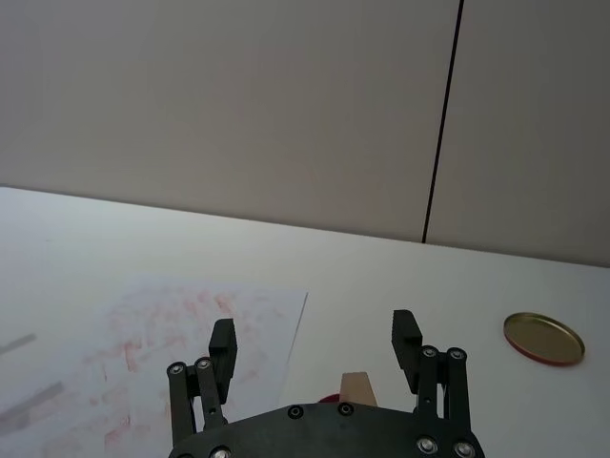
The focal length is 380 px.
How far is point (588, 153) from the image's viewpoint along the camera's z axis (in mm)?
422

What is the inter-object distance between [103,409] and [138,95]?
420 mm

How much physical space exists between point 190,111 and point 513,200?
44.5cm

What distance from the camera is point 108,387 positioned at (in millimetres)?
306

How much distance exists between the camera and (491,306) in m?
0.403

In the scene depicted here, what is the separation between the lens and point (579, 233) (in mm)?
464

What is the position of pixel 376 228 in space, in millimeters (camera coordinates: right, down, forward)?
(105, -1, 534)

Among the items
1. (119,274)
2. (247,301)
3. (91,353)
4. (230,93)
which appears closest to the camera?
(91,353)

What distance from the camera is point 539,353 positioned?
340 mm

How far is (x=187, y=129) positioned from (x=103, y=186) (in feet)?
0.665

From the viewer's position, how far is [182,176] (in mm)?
577

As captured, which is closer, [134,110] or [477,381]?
[477,381]

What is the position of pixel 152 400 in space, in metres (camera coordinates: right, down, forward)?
(-0.120, 0.136, 0.297)

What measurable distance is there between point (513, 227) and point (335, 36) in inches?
12.83

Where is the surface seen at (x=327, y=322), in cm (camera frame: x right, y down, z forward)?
(2.5, 9.4, 38.2)

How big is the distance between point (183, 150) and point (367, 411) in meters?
0.518

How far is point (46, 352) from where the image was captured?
337 mm

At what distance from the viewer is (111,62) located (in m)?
0.520

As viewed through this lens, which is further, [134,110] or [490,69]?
[134,110]

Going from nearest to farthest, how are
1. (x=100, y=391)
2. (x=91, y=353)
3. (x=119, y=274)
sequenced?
1. (x=100, y=391)
2. (x=91, y=353)
3. (x=119, y=274)

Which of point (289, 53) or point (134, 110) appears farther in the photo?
point (134, 110)

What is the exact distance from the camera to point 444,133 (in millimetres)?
452

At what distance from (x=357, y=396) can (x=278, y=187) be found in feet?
1.143
